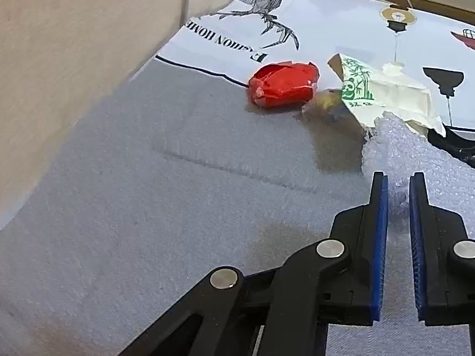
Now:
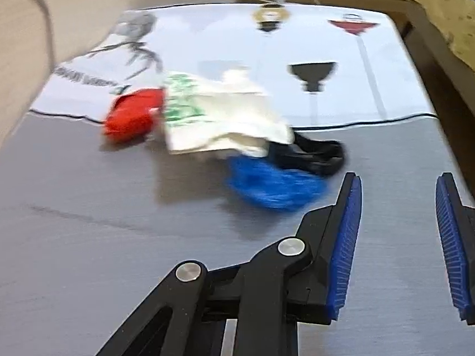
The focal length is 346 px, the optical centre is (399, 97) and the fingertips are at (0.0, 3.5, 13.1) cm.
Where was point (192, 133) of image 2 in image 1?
[369, 113]
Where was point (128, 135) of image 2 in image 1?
[283, 102]
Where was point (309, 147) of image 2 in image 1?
[457, 143]
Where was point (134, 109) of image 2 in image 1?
[292, 80]
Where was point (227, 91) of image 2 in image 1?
[398, 83]
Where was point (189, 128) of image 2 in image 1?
[366, 109]
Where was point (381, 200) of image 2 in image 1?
out of view
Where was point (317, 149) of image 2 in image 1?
[465, 146]
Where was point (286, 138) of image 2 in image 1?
[443, 132]
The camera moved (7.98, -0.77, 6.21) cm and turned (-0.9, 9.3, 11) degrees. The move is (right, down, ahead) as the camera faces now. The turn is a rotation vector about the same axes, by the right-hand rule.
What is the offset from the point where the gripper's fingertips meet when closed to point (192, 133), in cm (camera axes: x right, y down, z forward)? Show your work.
In image 1: (369, 113)
Lens distortion: too large to triangulate
Depth by eye ≈ 20.1 cm
Right of the camera ≈ -14.0 cm
Down from the camera ≈ 2.4 cm
Offset = (right, down, depth) - fingertips = (-14.0, 2.4, 20.1) - (0.0, 3.5, 13.1) = (-14.0, -1.1, 7.0) cm
Between the fingers? no
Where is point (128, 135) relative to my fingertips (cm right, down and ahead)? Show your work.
In image 1: (283, 102)
Lens distortion: too large to triangulate
Depth by eye ≈ 23.3 cm
Right of the camera ≈ -23.9 cm
Down from the camera ≈ 3.4 cm
Offset = (right, down, depth) - fingertips = (-23.9, 3.4, 23.3) - (0.0, 3.5, 13.1) = (-23.9, -0.1, 10.2) cm
Between the fingers? no
